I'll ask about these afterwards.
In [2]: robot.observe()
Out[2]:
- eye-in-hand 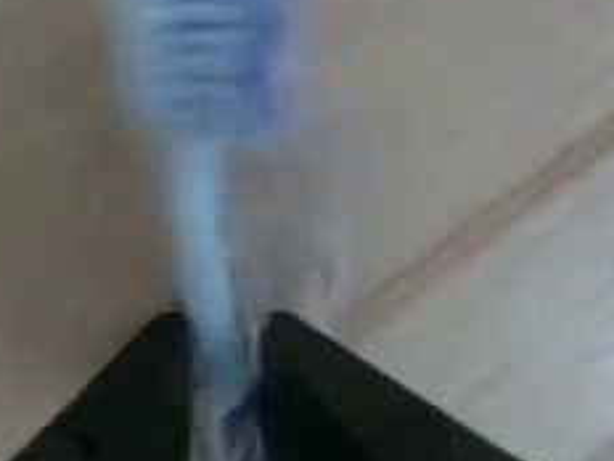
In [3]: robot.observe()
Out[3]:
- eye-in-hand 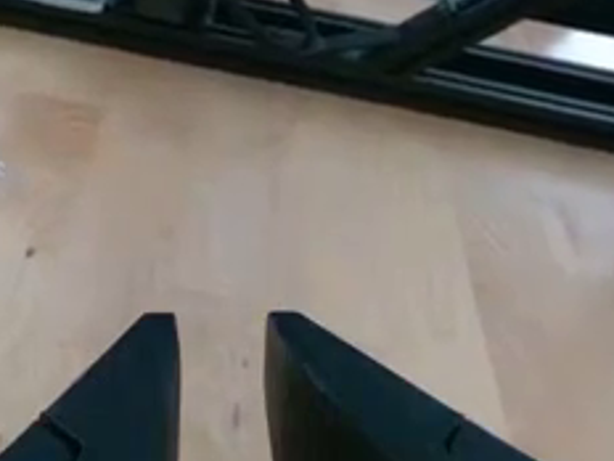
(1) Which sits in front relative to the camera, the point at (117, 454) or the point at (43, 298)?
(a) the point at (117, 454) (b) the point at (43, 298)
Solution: a
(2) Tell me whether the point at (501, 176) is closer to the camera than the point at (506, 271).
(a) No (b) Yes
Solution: a
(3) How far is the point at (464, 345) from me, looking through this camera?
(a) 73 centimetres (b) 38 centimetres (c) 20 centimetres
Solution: b
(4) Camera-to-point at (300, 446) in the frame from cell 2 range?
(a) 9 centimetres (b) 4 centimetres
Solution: a
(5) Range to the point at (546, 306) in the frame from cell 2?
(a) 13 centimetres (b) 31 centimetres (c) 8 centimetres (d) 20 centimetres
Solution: a
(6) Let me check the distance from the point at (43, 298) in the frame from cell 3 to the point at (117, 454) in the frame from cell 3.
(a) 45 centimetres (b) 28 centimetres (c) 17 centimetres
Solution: b
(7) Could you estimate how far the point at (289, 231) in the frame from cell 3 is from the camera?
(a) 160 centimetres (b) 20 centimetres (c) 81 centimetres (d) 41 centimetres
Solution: d
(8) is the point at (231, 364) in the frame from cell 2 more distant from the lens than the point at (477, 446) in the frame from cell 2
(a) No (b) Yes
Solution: b
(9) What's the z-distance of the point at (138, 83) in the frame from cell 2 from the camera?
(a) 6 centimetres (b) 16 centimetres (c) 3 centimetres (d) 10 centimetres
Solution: d
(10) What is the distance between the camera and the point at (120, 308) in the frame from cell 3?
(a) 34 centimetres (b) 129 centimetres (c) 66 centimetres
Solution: a
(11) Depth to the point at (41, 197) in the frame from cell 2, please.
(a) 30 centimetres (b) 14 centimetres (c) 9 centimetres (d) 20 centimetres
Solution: c
